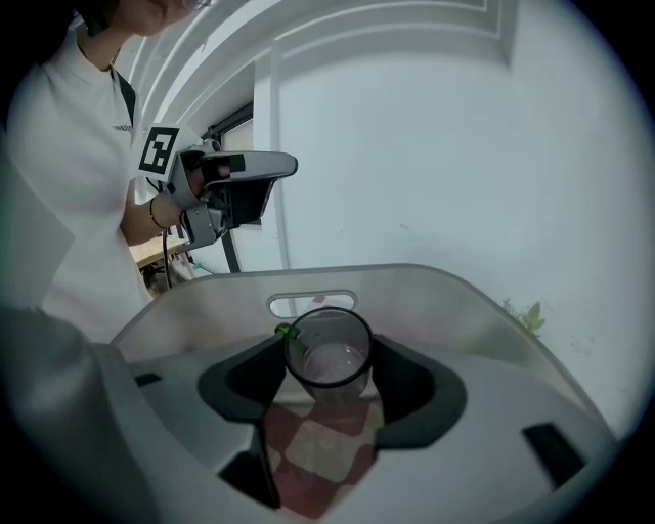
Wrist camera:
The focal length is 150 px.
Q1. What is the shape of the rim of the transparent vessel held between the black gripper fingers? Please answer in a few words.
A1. Round

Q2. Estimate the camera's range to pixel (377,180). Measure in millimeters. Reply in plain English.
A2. The depth is 478 millimetres.

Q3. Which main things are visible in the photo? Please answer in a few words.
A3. Person, handheld device, cup, gripper, basket, checkered cloth, plant

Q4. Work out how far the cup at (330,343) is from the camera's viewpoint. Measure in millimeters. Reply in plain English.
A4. Roughly 98 millimetres.

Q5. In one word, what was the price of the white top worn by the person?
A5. Unknown

